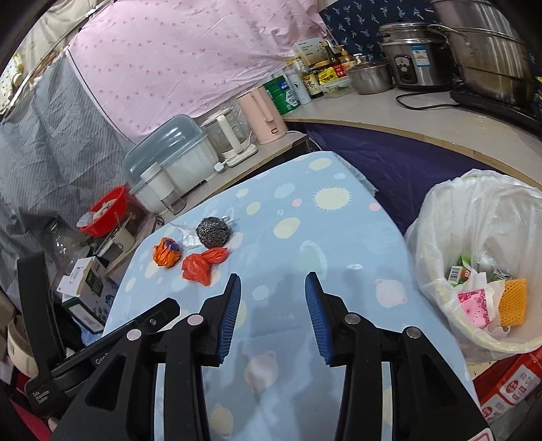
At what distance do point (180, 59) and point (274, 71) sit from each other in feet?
1.614

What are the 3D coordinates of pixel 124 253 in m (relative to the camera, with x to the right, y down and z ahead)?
(-0.639, 0.109, 0.741)

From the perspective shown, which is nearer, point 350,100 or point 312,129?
point 350,100

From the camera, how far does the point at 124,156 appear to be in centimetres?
77.8

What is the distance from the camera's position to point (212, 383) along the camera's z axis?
0.194 m

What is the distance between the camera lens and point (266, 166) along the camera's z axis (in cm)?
73.1

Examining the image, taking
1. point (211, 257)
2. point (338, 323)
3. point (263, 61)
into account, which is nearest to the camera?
point (338, 323)

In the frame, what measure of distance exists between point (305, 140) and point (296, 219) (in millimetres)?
498

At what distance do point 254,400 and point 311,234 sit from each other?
9.20 inches

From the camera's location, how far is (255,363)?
7.82 inches

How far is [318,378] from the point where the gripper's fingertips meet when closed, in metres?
0.120

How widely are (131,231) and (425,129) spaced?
43.83 inches

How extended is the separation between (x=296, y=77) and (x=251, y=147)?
0.428m

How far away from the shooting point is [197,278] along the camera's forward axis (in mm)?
323

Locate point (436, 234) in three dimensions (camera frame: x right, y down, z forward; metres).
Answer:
(0.166, 0.007, 0.166)

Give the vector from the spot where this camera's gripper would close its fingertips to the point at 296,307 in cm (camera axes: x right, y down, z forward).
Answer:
(2.7, 5.6, 10.3)

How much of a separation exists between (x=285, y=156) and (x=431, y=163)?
500 mm

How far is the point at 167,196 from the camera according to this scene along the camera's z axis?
69.7cm

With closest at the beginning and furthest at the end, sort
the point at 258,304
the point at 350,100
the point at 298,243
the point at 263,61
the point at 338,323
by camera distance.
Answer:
the point at 338,323 → the point at 258,304 → the point at 298,243 → the point at 350,100 → the point at 263,61

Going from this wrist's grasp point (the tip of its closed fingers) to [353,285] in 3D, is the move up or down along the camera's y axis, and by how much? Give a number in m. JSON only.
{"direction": "down", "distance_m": 0.028}

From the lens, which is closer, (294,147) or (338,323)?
(338,323)

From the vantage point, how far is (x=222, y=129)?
724 millimetres

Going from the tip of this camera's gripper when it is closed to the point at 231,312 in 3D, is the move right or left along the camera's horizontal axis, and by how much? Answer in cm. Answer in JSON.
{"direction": "left", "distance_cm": 2.1}

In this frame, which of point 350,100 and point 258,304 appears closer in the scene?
point 258,304

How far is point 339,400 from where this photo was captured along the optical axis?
13.5cm

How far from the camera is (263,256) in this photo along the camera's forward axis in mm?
316

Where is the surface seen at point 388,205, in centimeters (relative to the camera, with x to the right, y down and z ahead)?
(41.2, -7.9, 66.8)
